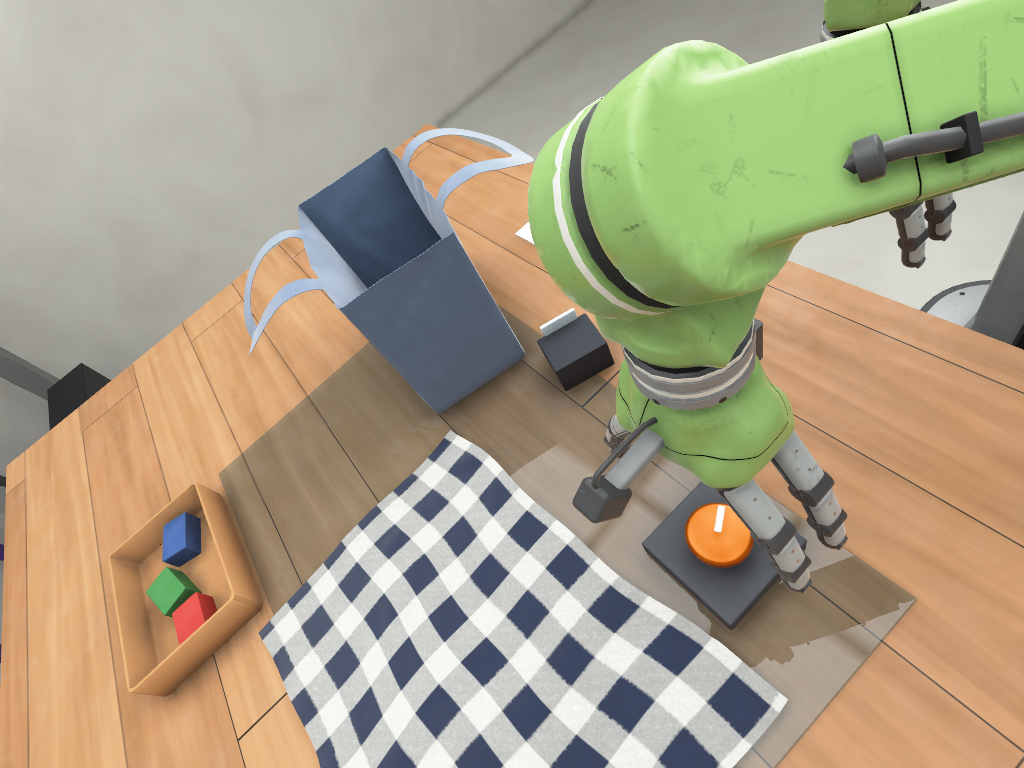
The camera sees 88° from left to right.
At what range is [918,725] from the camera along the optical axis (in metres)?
0.384

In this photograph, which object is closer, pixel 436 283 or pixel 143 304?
pixel 436 283

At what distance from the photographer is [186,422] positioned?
0.922m

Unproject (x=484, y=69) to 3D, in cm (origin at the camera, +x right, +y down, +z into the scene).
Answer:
(-14.7, -168.5, 285.6)

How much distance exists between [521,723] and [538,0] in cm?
333.7

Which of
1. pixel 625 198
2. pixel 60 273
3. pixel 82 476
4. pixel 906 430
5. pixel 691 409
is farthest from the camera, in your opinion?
pixel 60 273

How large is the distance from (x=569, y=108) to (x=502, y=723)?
2.555 meters

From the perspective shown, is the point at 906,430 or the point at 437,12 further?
the point at 437,12

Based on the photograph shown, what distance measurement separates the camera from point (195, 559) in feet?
2.395

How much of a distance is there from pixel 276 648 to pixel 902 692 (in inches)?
23.72

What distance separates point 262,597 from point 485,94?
9.400 feet

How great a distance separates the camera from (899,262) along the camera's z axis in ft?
4.653

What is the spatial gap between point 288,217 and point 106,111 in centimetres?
77.7

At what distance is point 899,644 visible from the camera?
41.3cm

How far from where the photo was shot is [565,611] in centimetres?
51.4

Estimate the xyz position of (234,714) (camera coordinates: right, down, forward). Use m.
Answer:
(-0.305, 0.363, 0.586)

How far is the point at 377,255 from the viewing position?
81.5 centimetres

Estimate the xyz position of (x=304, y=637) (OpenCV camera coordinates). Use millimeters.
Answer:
(-235, 287, 603)

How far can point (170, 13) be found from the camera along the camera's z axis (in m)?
2.019

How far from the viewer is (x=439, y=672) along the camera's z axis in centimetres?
52.5

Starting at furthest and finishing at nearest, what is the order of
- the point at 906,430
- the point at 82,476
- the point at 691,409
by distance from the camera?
the point at 82,476, the point at 906,430, the point at 691,409

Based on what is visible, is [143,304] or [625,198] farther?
[143,304]

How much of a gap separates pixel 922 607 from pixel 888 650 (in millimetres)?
44
